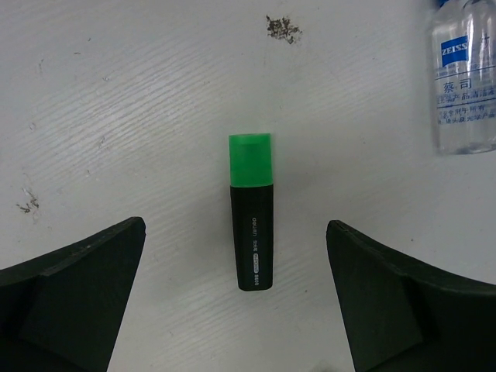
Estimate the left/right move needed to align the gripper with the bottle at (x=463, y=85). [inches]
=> 5.2 in right
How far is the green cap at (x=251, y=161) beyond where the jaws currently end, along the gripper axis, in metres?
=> roughly 0.050 m
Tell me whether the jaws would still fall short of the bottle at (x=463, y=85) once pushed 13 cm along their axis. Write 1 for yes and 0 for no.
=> 0
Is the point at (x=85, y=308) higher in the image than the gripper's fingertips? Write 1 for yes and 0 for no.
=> 0
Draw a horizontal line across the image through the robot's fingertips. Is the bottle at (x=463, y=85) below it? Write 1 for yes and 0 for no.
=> 0
